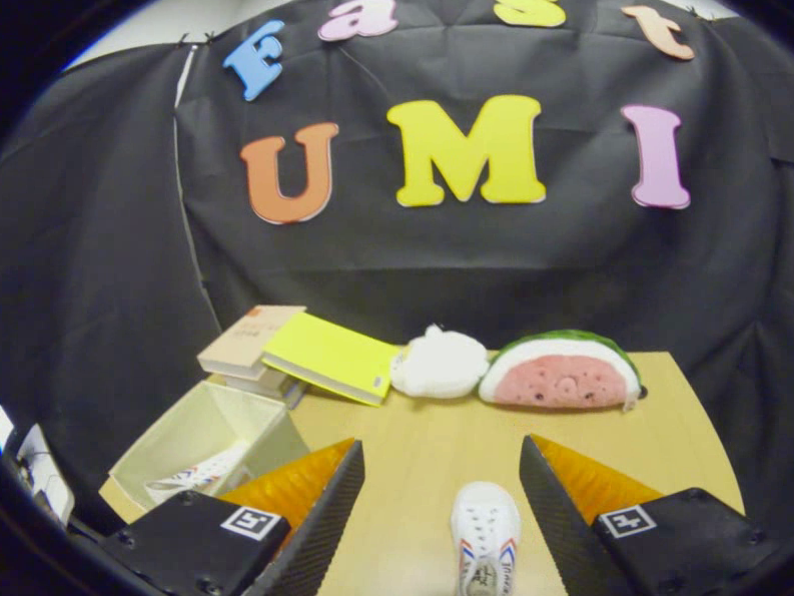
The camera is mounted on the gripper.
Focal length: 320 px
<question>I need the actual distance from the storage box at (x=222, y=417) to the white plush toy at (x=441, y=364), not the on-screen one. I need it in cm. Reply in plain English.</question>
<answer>Taking depth into account, the storage box at (x=222, y=417) and the white plush toy at (x=441, y=364) are 41.6 centimetres apart.</answer>
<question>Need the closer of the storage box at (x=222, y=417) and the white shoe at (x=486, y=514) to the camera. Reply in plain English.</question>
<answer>Depth-wise, of the storage box at (x=222, y=417) and the white shoe at (x=486, y=514), the nearer is the white shoe.</answer>
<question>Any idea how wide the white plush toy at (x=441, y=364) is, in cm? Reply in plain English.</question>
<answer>Width-wise, the white plush toy at (x=441, y=364) comes in at 15.3 centimetres.</answer>
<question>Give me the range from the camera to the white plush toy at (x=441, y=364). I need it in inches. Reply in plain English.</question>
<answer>The white plush toy at (x=441, y=364) sits 22.3 inches from the camera.</answer>
